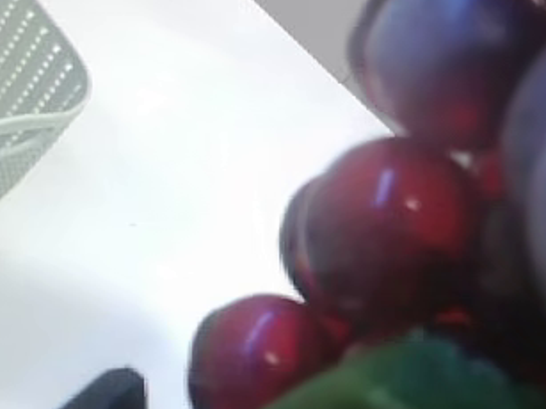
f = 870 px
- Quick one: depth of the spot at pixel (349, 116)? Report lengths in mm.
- Approximately 710 mm.
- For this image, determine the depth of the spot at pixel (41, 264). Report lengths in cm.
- That's 44.2 cm.
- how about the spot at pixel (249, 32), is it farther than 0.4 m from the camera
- yes
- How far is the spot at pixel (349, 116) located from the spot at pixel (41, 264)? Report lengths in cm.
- They're about 33.5 cm apart.
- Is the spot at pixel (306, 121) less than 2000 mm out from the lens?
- yes
